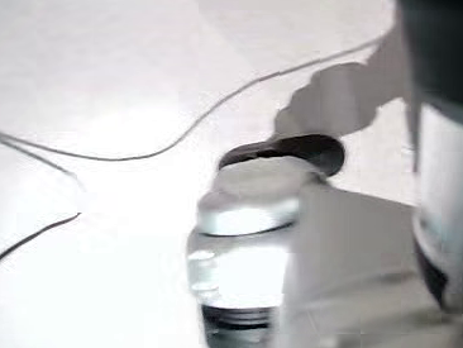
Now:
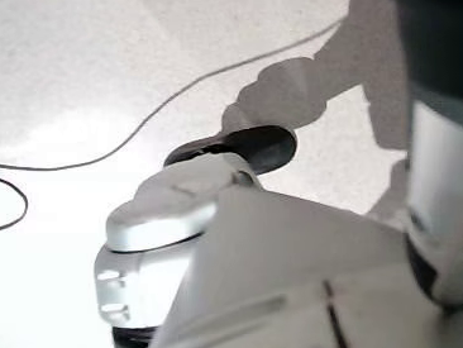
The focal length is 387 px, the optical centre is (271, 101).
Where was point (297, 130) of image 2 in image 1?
[347, 141]
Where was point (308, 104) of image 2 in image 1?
[358, 113]
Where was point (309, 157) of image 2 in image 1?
[358, 169]
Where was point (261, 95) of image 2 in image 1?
[312, 101]
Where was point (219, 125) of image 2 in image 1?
[270, 130]
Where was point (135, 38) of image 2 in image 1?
[194, 41]
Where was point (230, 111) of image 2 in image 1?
[282, 117]
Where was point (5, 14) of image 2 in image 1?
[76, 15]
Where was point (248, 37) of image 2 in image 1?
[300, 43]
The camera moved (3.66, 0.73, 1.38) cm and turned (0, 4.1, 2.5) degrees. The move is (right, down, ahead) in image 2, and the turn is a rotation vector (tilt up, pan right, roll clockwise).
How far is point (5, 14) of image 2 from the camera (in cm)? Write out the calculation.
Match in image 1: (76, 15)
Lens distortion: too large to triangulate
Depth ≈ 61.6 cm
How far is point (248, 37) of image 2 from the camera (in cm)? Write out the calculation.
Match in image 1: (300, 43)
Lens distortion: small
Without the rotation = (300, 43) rotated by (0, -4.1, -2.5) degrees = (270, 43)
Shift in x = 270 − 248 = 22 px
Pixels from centre = 270 − 271 = -1 px
Depth = (focal length × move right − pixels from centre × move ahead) ÷ shift = (387 × 3.66 − (-1) × 1.38) ÷ 22 = (1416.42 − (-1.38)) ÷ 22 = 1417.8 ÷ 22 = 64.4 cm
